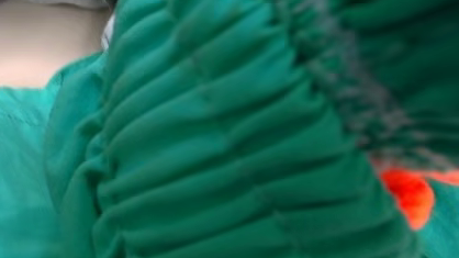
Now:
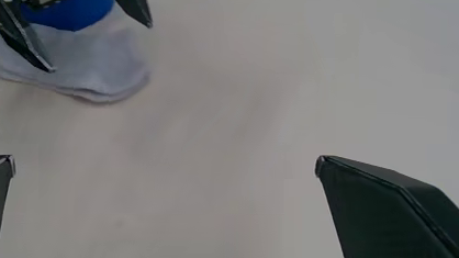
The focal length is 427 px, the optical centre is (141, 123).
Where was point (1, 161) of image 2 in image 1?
on the gripper
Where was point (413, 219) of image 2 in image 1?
on the gripper
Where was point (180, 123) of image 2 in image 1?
hidden
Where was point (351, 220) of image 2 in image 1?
on the gripper
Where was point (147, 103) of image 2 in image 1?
hidden
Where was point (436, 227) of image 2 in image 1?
on the gripper
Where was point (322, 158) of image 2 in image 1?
on the gripper
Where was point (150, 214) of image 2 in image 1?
hidden
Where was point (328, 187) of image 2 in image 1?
on the gripper
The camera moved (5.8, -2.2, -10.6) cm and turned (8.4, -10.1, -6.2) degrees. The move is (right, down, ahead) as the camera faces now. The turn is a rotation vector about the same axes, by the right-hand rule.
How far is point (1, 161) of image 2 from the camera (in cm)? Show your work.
Same point in image 1: it moves with the camera, so can't triangulate
Estimated depth ≈ 9.7 cm
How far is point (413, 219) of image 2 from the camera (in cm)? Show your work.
Same point in image 1: it moves with the camera, so can't triangulate
Estimated depth ≈ 6.8 cm
